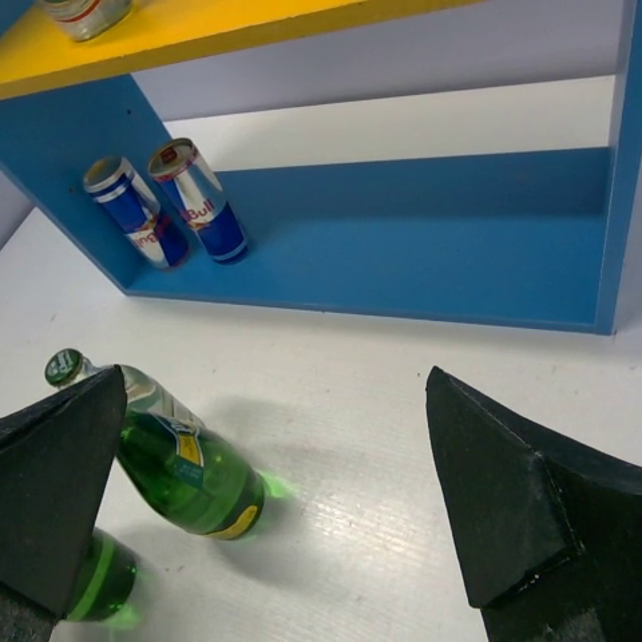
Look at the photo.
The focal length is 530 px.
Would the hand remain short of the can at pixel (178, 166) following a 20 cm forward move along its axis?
yep
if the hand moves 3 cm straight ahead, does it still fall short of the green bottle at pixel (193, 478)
yep
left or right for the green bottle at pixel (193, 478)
left
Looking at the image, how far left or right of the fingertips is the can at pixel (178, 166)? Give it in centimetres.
left: 10.3 cm
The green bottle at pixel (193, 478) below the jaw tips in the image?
yep
